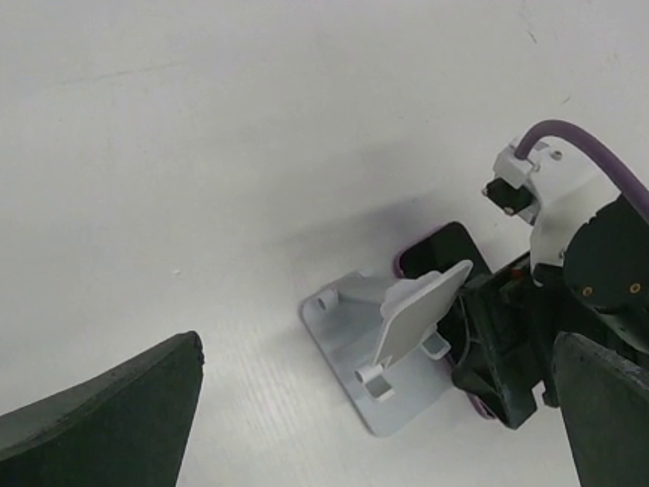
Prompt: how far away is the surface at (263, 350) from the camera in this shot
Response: about 39.5 centimeters

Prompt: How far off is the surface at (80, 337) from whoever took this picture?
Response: about 36.3 centimeters

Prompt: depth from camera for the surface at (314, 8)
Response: about 47.9 centimeters

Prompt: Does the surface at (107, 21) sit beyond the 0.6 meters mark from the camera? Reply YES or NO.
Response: NO

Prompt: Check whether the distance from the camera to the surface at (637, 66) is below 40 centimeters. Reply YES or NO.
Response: NO

